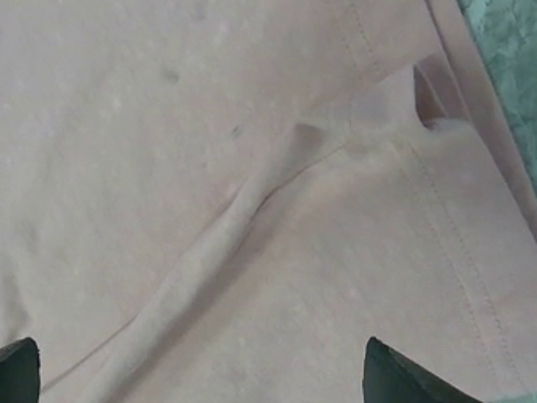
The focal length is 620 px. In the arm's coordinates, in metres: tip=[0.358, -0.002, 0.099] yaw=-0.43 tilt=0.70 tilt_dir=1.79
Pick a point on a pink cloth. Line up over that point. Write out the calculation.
Pink cloth: at (192, 149)
Spot straight below the gripper: (315, 259)
Offset right in the picture ~ -0.050 m
Offset up in the picture ~ 0.037 m
Picture right, in the arm's axes = (cos(yaw), sin(yaw)) = (cos(-0.43), sin(-0.43)) = (0.909, -0.417)
Picture up, in the arm's axes = (-sin(yaw), cos(yaw)) = (0.417, 0.909)
Move = offset right * picture right + offset up * picture up = -0.050 * (0.909, -0.417) + 0.037 * (0.417, 0.909) = (-0.030, 0.054) m
Goal = tip + move = (0.358, -0.002) + (-0.030, 0.054) = (0.328, 0.052) m
Length of the move = sqrt((-0.030)**2 + 0.054**2) = 0.062 m
Already lined up (within 0.02 m)? 0.062 >= 0.02, so no
